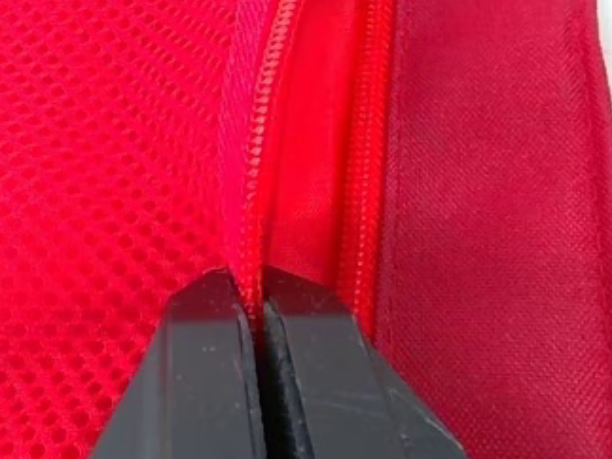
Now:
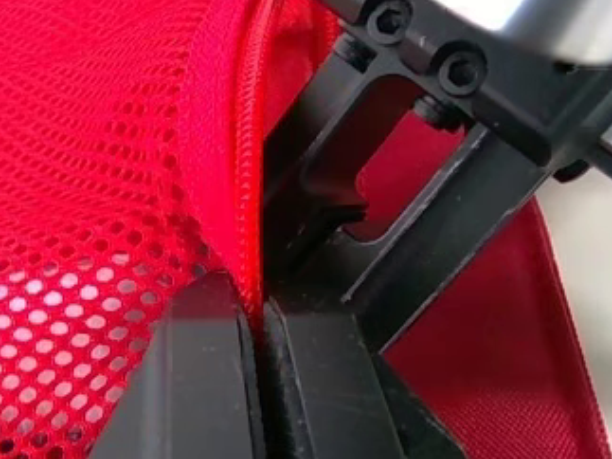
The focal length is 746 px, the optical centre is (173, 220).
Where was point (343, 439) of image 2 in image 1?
on the gripper
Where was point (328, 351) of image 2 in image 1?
on the gripper
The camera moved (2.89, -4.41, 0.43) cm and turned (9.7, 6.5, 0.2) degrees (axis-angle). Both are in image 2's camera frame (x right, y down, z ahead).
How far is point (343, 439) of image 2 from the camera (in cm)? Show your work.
Same point in image 1: it moves with the camera, so can't triangulate
Depth by eye ~ 6.3 cm
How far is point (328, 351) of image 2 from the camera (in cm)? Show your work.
Same point in image 1: it moves with the camera, so can't triangulate
Depth by eye ~ 7.2 cm
